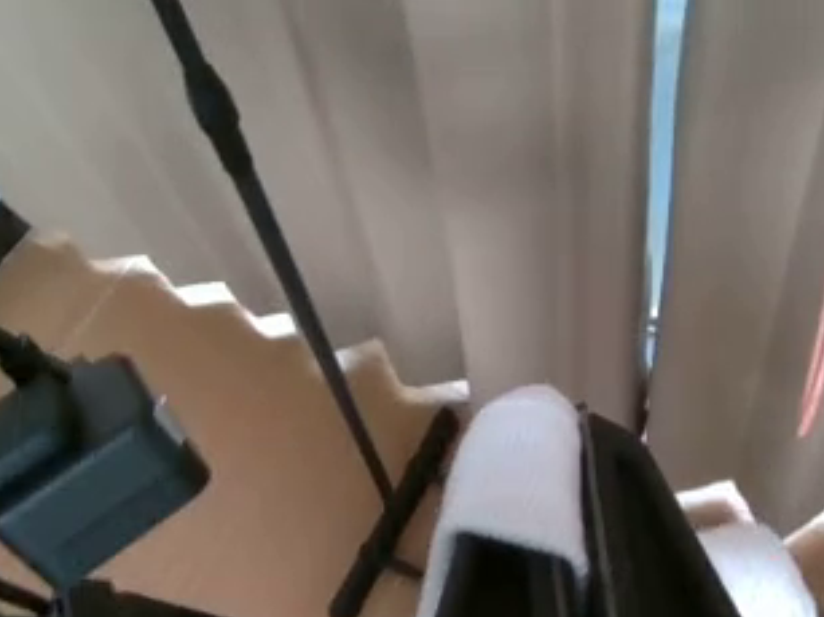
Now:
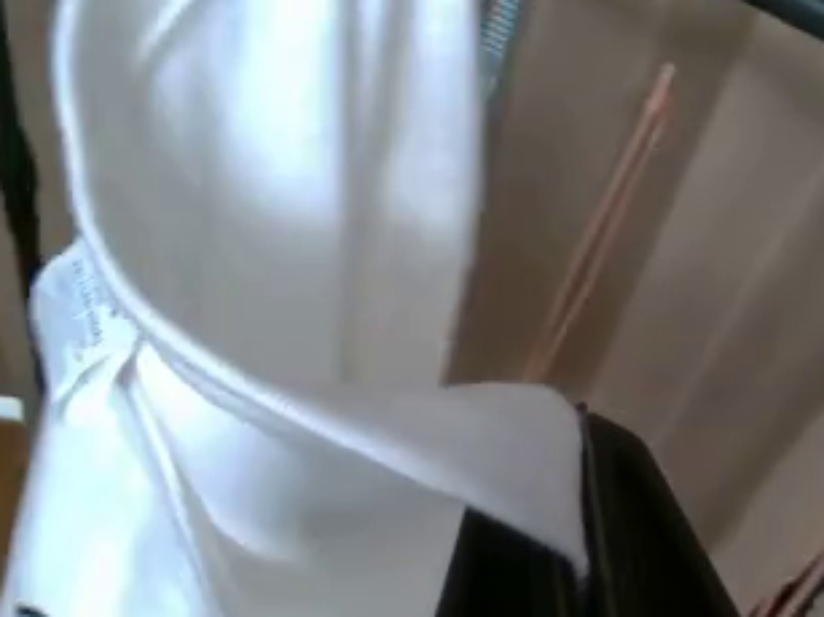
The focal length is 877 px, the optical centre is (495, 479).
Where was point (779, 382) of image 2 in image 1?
out of view
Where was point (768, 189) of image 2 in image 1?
out of view
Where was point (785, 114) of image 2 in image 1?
out of view
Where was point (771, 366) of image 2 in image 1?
out of view
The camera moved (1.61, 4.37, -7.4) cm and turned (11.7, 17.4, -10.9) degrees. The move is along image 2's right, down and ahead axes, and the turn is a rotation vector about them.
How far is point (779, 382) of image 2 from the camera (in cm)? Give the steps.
Match in image 1: out of view, so can't triangulate
Depth by eye ≈ 78.3 cm
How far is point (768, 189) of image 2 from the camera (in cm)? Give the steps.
Match in image 1: out of view, so can't triangulate
Depth by eye ≈ 68.7 cm
